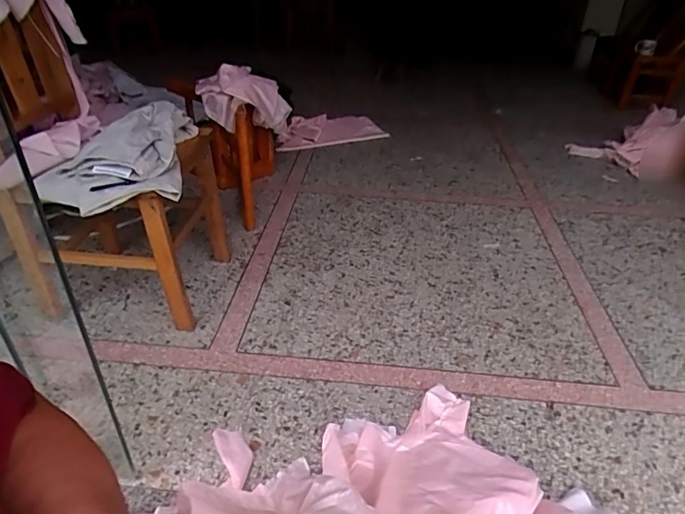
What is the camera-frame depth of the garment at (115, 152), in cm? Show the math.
Opposite edges: (43, 202), (191, 120)
Physical size across the line of sight ≈ 38.9 cm
Apparent size = √((191 − 43)² + (202 − 120)²) = 169 px
Focal length ≈ 480 px
Distance from the camera = focal length × physical size ÷ apparent size = 480 × 38.9 ÷ 169 = 110.5 cm
